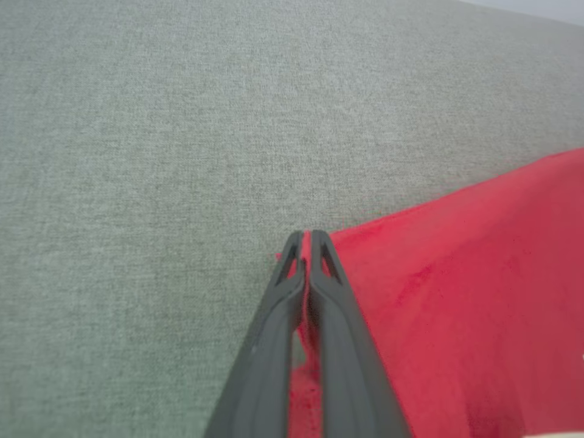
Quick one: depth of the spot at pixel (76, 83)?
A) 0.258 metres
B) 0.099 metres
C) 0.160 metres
C) 0.160 metres

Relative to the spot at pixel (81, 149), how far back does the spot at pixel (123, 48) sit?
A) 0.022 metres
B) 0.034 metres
B) 0.034 metres

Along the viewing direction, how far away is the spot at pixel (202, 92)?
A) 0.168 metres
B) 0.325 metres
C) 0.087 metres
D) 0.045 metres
A) 0.168 metres

